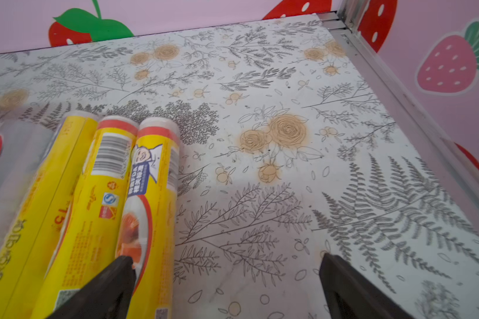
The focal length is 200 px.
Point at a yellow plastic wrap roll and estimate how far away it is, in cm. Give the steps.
Position in the image: (146, 237)
Endpoints: (120, 225), (173, 228)
Apparent size = √((173 − 120)² + (228 − 225)²) = 53 px
Real size ≈ 3.6 cm
Distance = focal length × real size / apparent size = 200 × 3.6 / 53 = 13.6 cm
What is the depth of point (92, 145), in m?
0.178
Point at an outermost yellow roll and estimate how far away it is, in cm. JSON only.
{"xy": [13, 283], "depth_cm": 12.3}
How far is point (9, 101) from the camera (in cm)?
27.3
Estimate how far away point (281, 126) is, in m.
0.222
